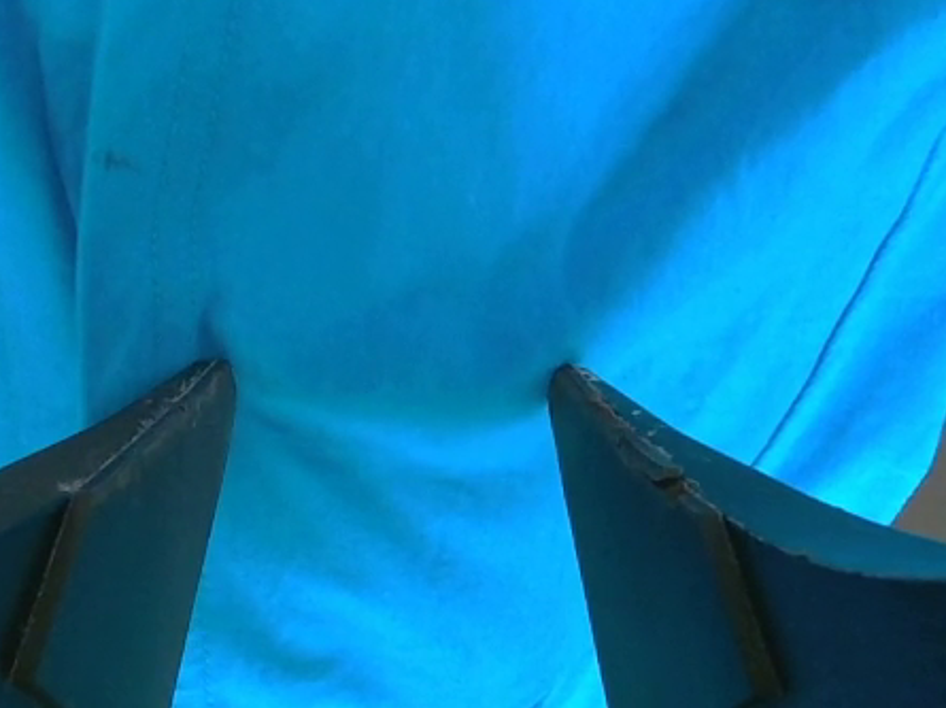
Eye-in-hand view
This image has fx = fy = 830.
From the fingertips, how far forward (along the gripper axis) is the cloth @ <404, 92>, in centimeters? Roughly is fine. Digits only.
3

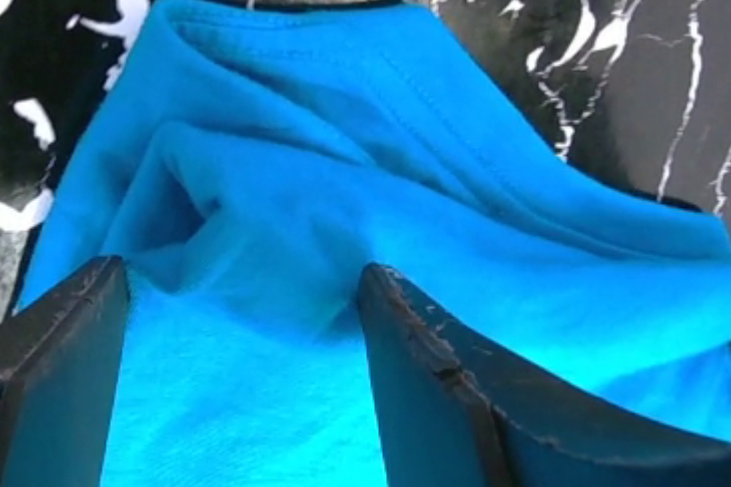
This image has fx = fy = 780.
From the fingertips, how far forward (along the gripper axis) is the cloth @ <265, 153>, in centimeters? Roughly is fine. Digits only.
3

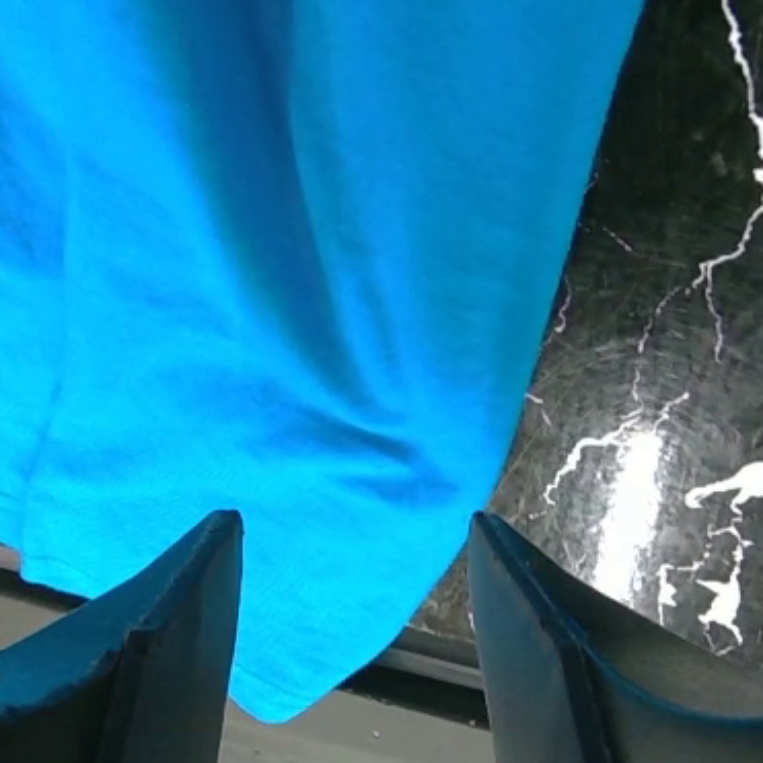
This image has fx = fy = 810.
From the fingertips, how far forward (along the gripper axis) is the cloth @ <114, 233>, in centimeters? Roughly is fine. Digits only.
5

